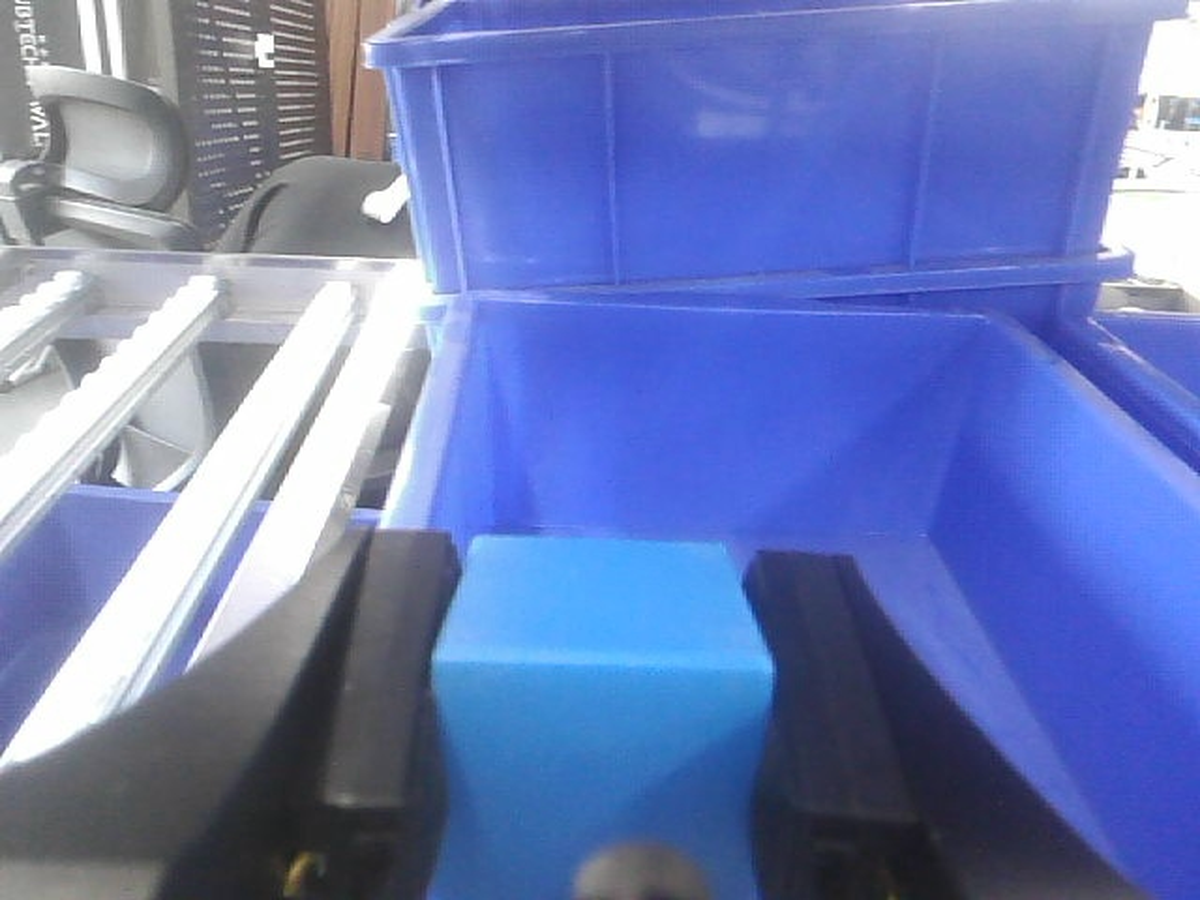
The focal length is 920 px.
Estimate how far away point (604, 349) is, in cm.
58.3
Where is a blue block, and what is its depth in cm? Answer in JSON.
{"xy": [602, 666], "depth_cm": 9.2}
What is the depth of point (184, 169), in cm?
110.3
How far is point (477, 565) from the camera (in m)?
0.11
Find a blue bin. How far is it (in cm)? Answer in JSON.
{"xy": [619, 141], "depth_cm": 54.9}
